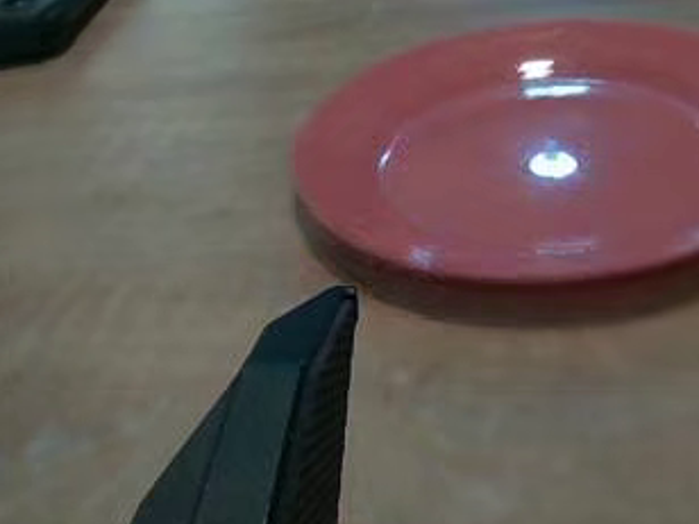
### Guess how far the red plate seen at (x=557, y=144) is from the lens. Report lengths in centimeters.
Roughly 37.6 cm.

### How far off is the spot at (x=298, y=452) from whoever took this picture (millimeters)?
Around 80 mm.

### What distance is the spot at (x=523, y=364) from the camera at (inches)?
It's roughly 10.5 in from the lens.

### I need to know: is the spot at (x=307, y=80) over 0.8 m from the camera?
No.

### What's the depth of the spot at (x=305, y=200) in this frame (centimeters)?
I'd say 35.2 cm.

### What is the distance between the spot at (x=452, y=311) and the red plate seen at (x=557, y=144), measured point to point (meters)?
Best guess: 0.119 m.

